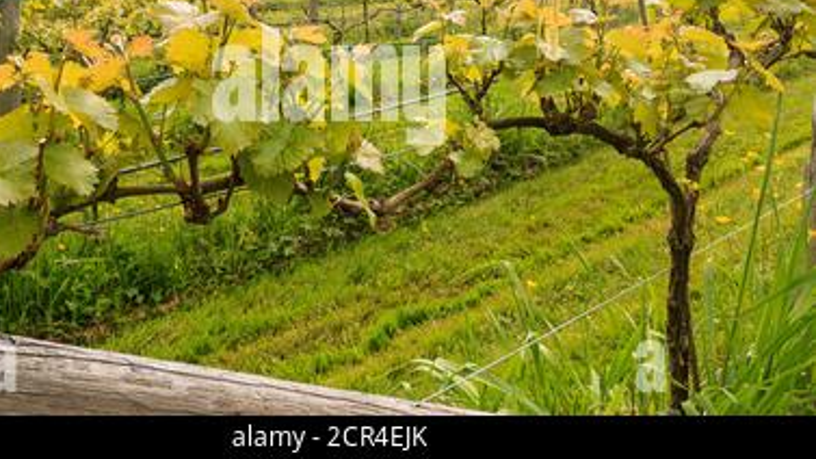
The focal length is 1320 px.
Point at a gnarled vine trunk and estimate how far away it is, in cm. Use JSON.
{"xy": [680, 302], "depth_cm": 297.5}
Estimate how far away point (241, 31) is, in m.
2.138
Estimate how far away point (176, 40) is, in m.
2.084
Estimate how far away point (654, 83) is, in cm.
288.6
